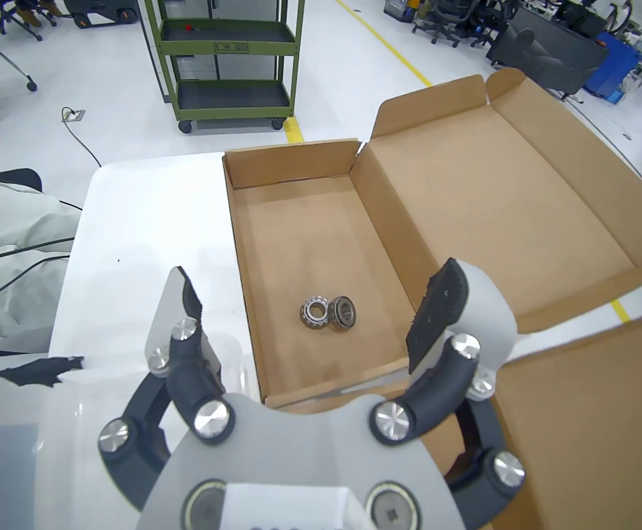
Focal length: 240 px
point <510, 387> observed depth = 7.7 inches
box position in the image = <301, 226>
